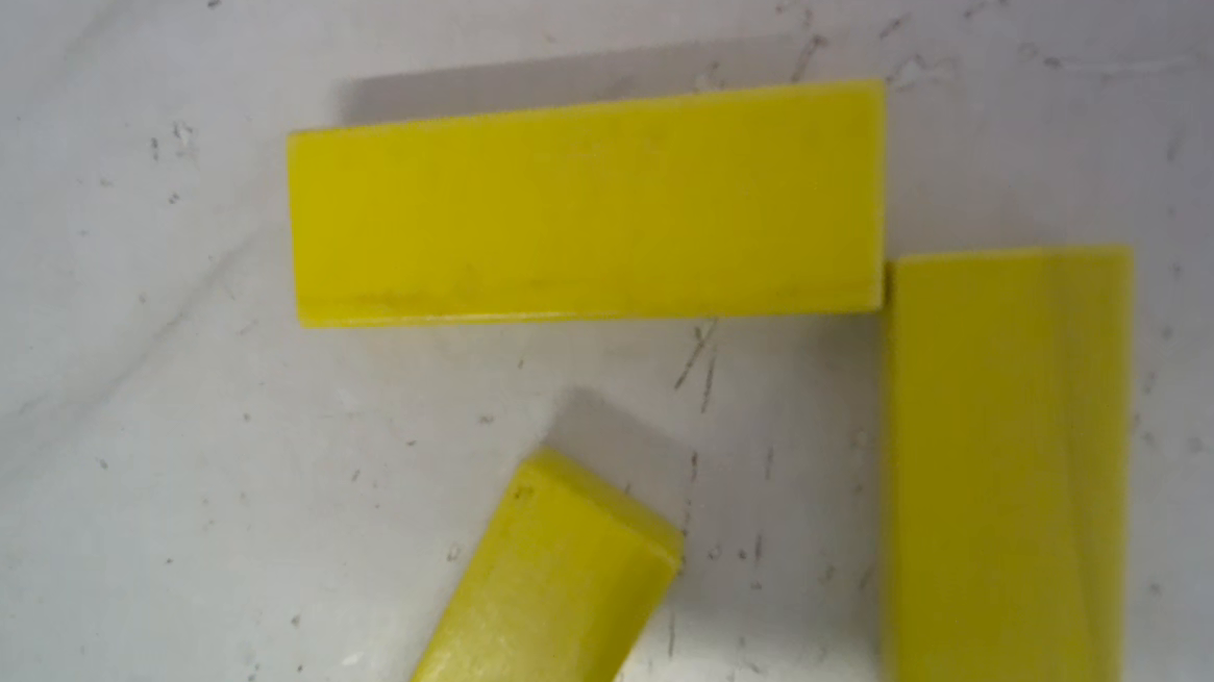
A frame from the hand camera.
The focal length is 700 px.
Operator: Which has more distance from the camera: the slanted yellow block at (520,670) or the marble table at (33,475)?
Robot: My answer is the marble table.
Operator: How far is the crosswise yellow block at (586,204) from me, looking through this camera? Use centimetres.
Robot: The camera is 10.1 centimetres from the crosswise yellow block at (586,204).
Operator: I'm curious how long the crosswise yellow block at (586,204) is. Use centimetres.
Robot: My estimate is 8.9 centimetres.
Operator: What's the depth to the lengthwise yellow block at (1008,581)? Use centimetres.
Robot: 9.6 centimetres or so.
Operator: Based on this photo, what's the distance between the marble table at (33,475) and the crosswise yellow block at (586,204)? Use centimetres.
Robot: Just about 13.2 centimetres.
